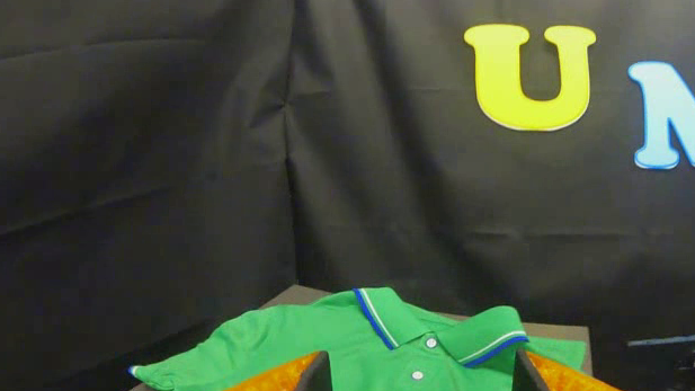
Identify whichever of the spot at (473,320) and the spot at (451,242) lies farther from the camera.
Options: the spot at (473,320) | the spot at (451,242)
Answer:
the spot at (451,242)
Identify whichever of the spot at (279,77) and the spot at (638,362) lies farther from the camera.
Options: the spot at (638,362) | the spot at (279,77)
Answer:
the spot at (279,77)
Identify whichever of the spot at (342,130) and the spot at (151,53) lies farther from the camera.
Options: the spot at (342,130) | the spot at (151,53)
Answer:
the spot at (342,130)
